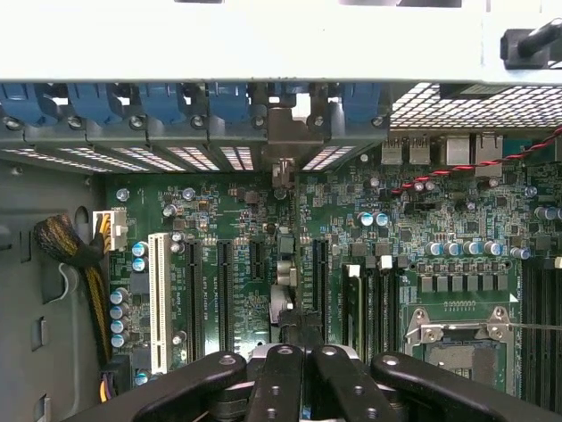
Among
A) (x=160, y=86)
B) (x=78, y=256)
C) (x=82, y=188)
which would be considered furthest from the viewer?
(x=82, y=188)

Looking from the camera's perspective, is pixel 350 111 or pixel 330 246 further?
pixel 330 246

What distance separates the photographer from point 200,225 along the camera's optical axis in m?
0.23

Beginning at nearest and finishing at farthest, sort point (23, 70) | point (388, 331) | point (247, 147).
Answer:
point (23, 70)
point (247, 147)
point (388, 331)

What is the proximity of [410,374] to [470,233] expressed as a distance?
171mm

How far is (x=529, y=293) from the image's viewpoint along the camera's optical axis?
236 millimetres

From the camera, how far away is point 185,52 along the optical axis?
0.08 meters

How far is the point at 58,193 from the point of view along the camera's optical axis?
0.597ft

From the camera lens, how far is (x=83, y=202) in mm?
208

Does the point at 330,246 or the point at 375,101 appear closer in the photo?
the point at 375,101

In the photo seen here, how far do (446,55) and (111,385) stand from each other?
0.23m

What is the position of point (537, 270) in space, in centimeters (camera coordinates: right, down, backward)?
(17.4, 4.1, -23.5)

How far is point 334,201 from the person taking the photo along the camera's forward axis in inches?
9.08

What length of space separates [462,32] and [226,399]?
10.9 centimetres

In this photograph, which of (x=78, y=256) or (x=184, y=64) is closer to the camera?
(x=184, y=64)

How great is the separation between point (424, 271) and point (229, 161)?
149 millimetres

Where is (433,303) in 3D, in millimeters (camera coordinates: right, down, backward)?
(102, 62, -234)

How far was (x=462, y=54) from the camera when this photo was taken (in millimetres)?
81

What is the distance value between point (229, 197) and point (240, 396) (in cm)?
14.7

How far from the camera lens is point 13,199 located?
0.492 ft

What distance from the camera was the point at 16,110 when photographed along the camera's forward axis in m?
0.10

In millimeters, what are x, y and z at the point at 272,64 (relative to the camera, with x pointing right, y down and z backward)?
(-2, -32, -78)

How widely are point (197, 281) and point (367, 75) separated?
179 mm
